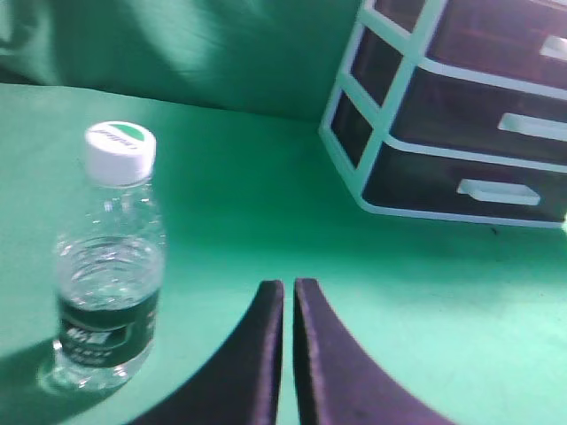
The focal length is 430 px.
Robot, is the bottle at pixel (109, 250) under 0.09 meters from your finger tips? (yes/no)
no
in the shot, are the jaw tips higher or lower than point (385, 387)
higher
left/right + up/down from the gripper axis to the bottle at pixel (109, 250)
0.094 meters left and 0.034 meters down
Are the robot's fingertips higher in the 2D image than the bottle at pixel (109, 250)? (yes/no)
no
